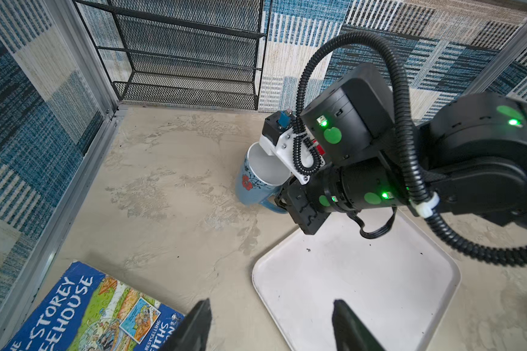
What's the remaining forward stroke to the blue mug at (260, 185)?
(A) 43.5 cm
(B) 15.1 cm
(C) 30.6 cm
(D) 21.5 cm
D
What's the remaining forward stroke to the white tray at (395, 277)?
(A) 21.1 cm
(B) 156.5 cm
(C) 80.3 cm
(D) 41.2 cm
A
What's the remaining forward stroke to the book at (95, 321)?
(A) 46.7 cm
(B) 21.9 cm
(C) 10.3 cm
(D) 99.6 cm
C
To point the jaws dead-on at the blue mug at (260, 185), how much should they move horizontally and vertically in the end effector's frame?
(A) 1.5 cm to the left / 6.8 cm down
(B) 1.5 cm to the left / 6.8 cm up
A
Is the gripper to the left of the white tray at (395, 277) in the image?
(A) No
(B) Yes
B
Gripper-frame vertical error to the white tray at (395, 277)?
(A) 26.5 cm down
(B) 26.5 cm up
A
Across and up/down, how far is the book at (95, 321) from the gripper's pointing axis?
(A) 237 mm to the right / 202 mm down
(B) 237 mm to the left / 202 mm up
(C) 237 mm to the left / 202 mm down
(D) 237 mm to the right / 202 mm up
C
